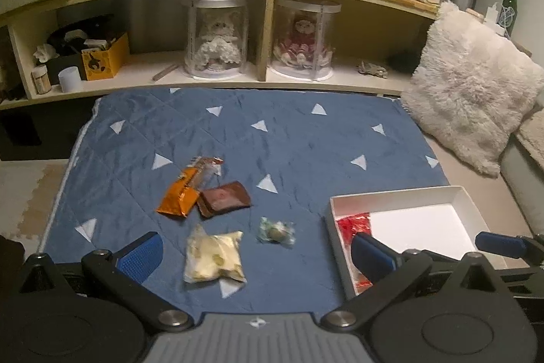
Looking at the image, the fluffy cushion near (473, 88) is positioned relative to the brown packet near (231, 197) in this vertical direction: up.
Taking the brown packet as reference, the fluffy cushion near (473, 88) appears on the right side in the photo.
